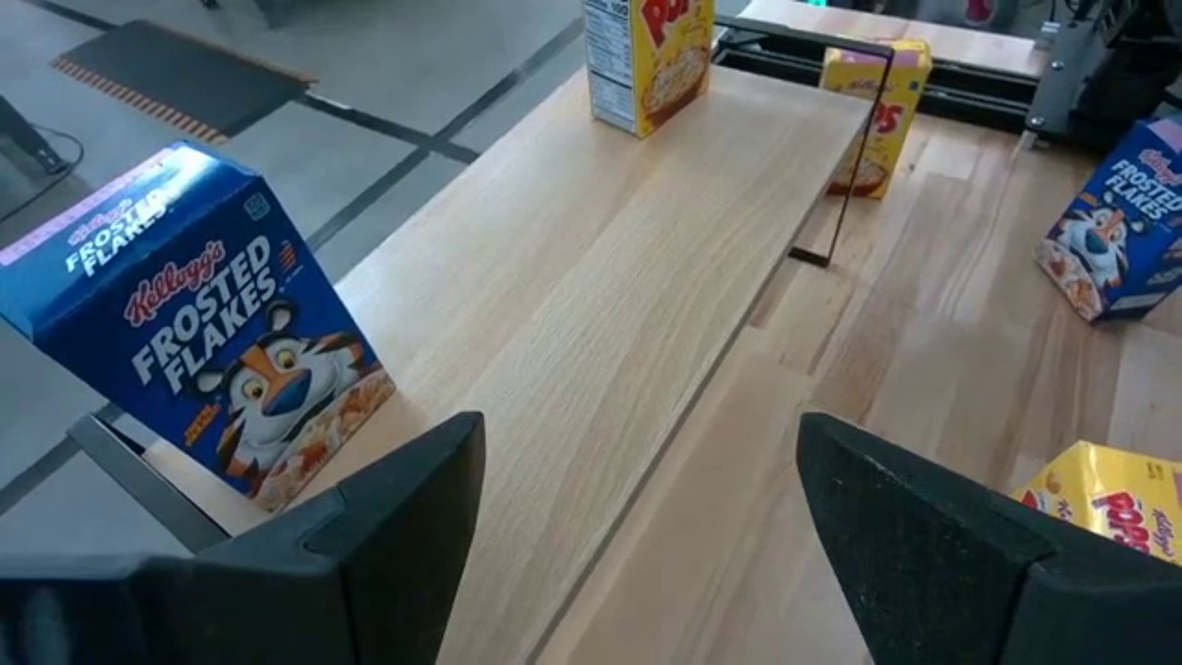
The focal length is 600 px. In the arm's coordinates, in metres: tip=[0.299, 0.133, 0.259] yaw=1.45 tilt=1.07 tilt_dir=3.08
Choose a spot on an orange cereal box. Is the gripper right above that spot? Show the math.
Orange cereal box: pixel (1105, 488)
Spot straight below the gripper: below the image
Offset right in the image ~ 0.178 m
Offset up in the image ~ 0.052 m
Image right, in the arm's axes = (cos(yaw), sin(yaw)) = (cos(1.45), sin(1.45)) = (0.121, 0.993)
Image up, in the arm's axes = (-sin(yaw), cos(yaw)) = (-0.993, 0.121)
Move = offset right * image right + offset up * image up = 0.178 * (0.121, 0.993) + 0.052 * (-0.993, 0.121) = (-0.030, 0.183) m
Target = tip + move = (0.299, 0.133) + (-0.030, 0.183) = (0.269, 0.316) m
Length of the move = sqrt((-0.030)**2 + 0.183**2) = 0.185 m
Lined up (within 0.02 m)? 0.185 >= 0.02, so no
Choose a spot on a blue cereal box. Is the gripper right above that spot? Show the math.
Blue cereal box: pixel (167, 289)
Spot straight below the gripper: below the image
Offset right in the image ~ -0.136 m
Offset up in the image ~ 0.064 m
Image right, in the arm's axes = (cos(yaw), sin(yaw)) = (cos(1.45), sin(1.45)) = (0.121, 0.993)
Image up, in the arm's axes = (-sin(yaw), cos(yaw)) = (-0.993, 0.121)
Move = offset right * image right + offset up * image up = -0.136 * (0.121, 0.993) + 0.064 * (-0.993, 0.121) = (-0.080, -0.127) m
Target = tip + move = (0.299, 0.133) + (-0.080, -0.127) = (0.219, 0.006) m
Length of the move = sqrt((-0.080)**2 + (-0.127)**2) = 0.150 m
Lined up (within 0.02 m)? 0.150 >= 0.02, so no
